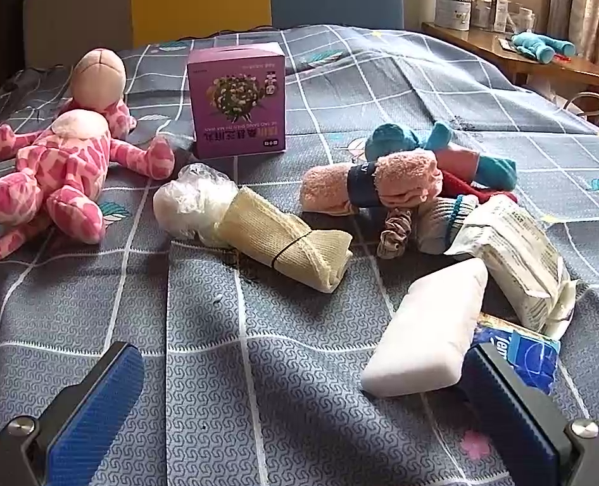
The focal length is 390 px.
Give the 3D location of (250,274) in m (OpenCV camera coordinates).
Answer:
(-0.037, 0.024, 0.290)

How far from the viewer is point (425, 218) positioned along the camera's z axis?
298 mm

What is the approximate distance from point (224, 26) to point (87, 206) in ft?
2.630

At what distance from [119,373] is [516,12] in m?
1.630

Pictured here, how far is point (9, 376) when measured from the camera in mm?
195

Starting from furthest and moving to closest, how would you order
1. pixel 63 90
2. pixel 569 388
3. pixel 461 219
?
pixel 63 90, pixel 461 219, pixel 569 388

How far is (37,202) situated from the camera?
287mm

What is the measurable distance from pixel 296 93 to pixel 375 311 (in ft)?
1.469

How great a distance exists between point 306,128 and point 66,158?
0.967 ft

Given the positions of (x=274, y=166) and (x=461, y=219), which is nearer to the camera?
(x=461, y=219)

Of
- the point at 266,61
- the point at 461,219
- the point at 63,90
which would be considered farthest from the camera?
the point at 63,90

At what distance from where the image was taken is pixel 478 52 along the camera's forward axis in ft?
2.896

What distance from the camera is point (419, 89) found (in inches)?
21.76

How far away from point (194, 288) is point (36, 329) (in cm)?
12.5

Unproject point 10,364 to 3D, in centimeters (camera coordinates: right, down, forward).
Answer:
(-19.6, 8.5, 20.2)

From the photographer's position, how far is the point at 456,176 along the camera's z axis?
0.337m

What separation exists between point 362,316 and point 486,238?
0.329 feet

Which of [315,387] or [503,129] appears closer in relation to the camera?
[315,387]

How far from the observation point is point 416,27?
1198 mm

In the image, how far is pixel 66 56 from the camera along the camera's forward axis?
0.864 metres

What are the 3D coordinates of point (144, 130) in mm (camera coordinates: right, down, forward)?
(-212, -152, 486)

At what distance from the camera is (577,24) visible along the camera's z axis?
109.7 cm
